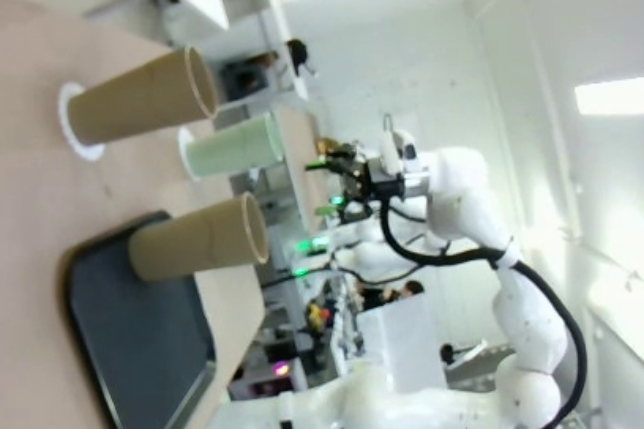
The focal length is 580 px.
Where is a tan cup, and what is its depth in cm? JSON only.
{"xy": [217, 235], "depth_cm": 66.4}
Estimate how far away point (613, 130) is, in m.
2.818
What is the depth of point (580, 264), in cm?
374.5
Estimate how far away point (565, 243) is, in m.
3.955
